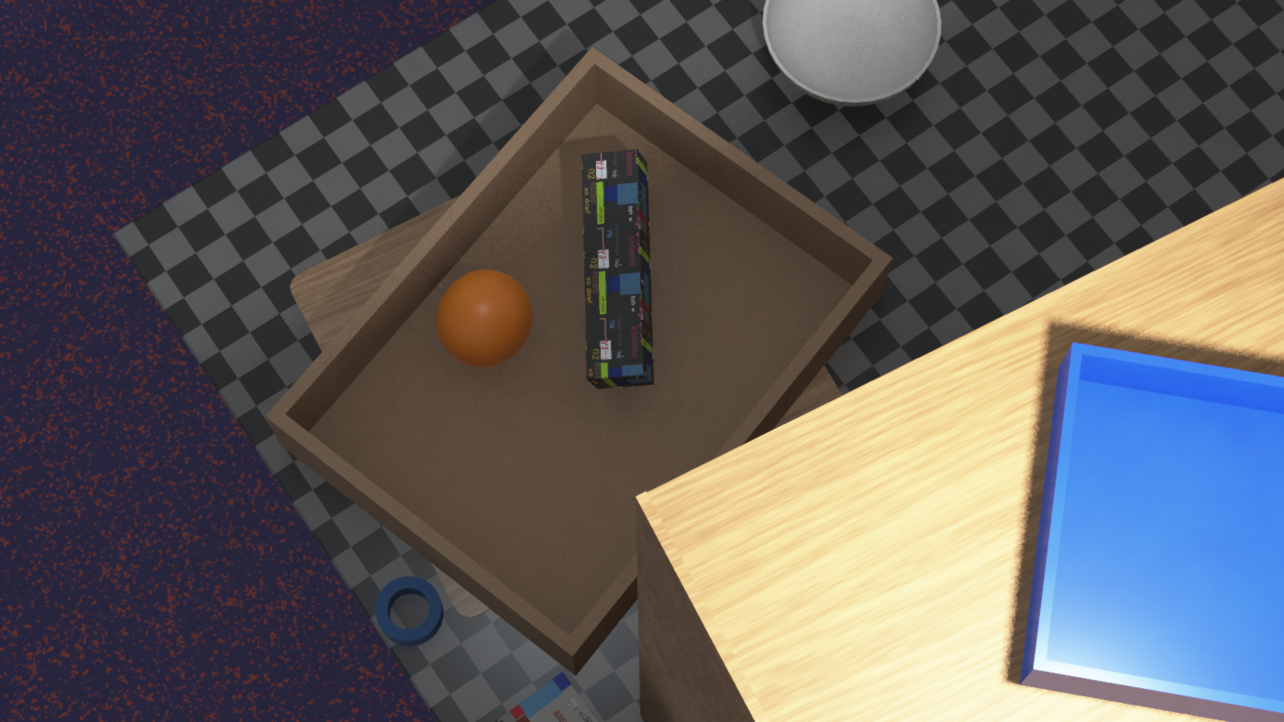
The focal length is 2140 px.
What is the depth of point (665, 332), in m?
1.726
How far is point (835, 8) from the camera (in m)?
1.821
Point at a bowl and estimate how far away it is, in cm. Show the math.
Pixel: (852, 46)
Endpoints: (769, 53), (935, 53)
Span in the image = 935 − 769 = 166 px
Physical span ≈ 13.7 cm
Distance from the camera = focal length × physical span ÷ span in the image = 2140 × 13.7 ÷ 166 = 176.6 cm
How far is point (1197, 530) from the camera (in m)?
1.043
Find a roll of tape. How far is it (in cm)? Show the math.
Pixel: (399, 591)
Endpoints: (393, 580), (424, 641)
Span in the image = √((424 − 393)² + (641 − 580)²) = 68 px
Physical span ≈ 5.3 cm
Distance from the camera = focal length × physical span ÷ span in the image = 2140 × 5.3 ÷ 68 = 166.8 cm
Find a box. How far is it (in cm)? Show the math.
Pixel: (617, 269)
Endpoints: (613, 151), (620, 387)
Span in the image = √((620 − 613)² + (387 − 151)²) = 236 px
Physical span ≈ 19.1 cm
Distance from the camera = focal length × physical span ÷ span in the image = 2140 × 19.1 ÷ 236 = 173.2 cm
